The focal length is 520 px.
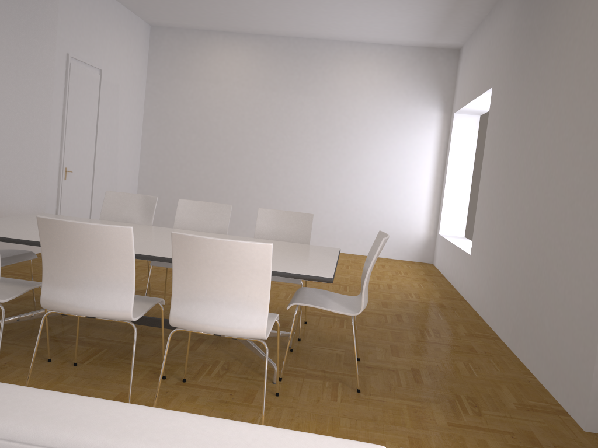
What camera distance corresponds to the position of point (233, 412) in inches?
104

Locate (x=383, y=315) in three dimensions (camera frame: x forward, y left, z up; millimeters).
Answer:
(4918, -807, -971)

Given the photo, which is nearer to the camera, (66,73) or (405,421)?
(405,421)

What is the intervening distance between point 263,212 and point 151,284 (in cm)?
159

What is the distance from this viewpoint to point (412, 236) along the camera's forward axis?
8.59 m

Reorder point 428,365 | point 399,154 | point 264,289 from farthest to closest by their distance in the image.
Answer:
point 399,154 → point 428,365 → point 264,289

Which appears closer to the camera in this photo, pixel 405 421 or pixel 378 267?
pixel 405 421

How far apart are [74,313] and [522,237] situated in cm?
343

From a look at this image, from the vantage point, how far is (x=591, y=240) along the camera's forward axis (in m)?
3.04

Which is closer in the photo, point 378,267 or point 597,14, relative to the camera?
point 597,14

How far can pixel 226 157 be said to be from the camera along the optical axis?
8855 millimetres

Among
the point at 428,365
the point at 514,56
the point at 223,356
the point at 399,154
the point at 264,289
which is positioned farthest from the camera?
the point at 399,154

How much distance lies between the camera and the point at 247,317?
95.3 inches

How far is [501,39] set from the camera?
224 inches

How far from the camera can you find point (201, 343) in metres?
3.63

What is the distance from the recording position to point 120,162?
27.3 feet

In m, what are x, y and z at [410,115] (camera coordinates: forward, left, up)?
(8.47, -1.82, 1.60)

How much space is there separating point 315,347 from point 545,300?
1659 mm

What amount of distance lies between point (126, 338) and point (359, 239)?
5.59m

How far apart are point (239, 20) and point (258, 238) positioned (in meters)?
5.14

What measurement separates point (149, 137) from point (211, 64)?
1.65m

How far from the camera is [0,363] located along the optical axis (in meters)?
2.95

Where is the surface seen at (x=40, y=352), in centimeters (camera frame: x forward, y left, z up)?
(317, 158, -85)
